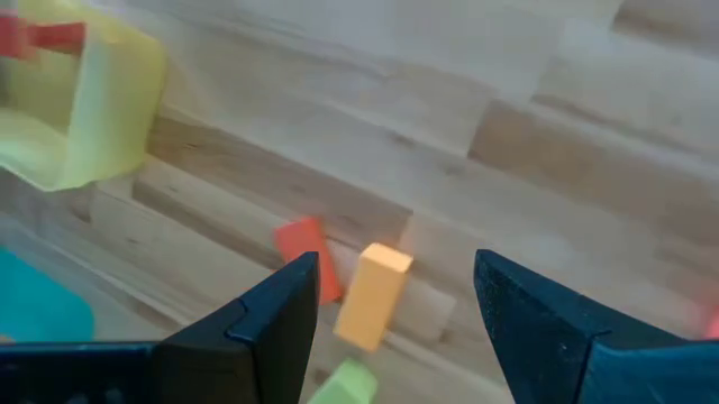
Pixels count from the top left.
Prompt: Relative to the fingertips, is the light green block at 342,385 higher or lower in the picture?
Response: Lower

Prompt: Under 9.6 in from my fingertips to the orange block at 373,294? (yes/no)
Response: Yes

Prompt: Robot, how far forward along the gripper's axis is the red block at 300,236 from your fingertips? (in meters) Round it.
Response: About 0.13 m

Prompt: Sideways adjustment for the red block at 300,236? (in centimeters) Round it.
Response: 6 cm left

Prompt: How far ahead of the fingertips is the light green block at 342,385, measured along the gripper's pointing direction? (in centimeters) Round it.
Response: About 9 cm

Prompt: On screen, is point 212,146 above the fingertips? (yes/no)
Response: Yes

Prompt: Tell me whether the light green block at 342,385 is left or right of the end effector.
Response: Left

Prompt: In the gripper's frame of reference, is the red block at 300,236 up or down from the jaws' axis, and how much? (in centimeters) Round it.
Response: 6 cm down

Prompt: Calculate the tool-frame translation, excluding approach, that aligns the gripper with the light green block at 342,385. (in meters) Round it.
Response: 0.03 m left, then 0.15 m down

